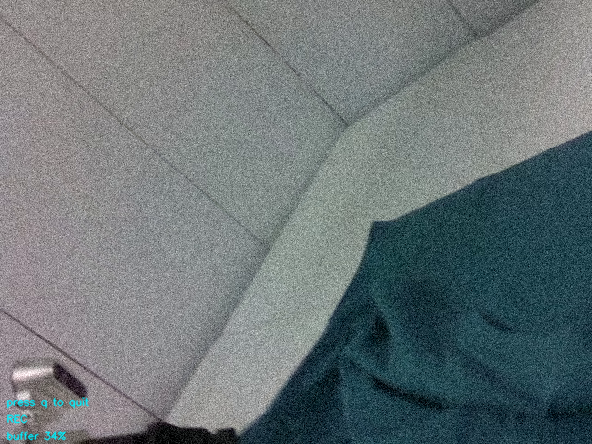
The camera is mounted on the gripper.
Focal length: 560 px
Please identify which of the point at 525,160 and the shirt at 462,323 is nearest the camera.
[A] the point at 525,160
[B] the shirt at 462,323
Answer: B
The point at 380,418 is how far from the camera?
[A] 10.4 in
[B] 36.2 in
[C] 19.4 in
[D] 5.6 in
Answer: C
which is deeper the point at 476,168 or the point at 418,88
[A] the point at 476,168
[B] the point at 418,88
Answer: B
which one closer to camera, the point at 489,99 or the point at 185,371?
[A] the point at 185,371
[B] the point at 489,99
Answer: B
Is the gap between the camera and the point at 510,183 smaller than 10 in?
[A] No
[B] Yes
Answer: A
